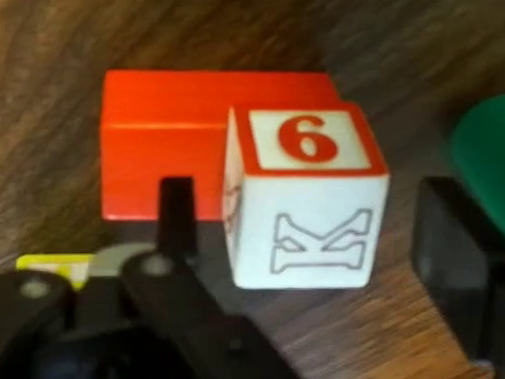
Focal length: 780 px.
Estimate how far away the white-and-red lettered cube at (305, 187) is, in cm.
16.7
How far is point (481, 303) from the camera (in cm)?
13.4
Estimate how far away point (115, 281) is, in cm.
12.7
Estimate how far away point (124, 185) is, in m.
0.19
